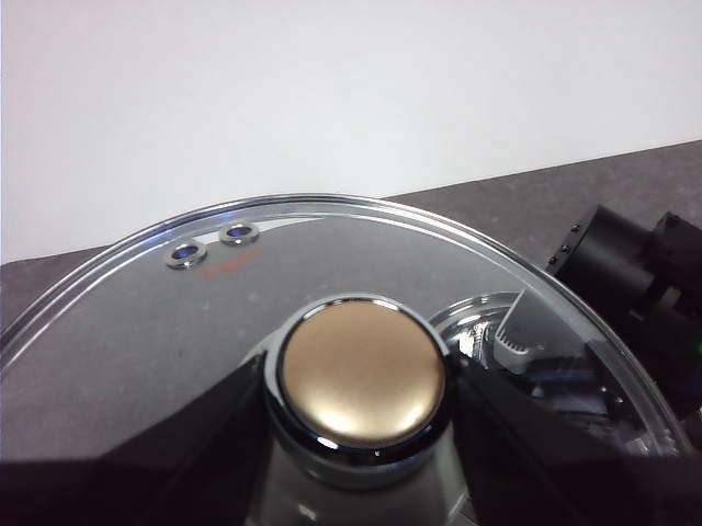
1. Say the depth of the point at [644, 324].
Looks like 25 centimetres.
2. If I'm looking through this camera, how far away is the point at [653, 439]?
15 centimetres, roughly.
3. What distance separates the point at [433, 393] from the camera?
It's about 11 centimetres away.
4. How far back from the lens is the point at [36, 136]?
Estimated at 71 centimetres.
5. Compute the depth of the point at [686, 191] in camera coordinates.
Its depth is about 83 centimetres.
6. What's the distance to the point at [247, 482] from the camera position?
11 centimetres from the camera.
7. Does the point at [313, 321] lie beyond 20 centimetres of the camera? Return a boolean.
False
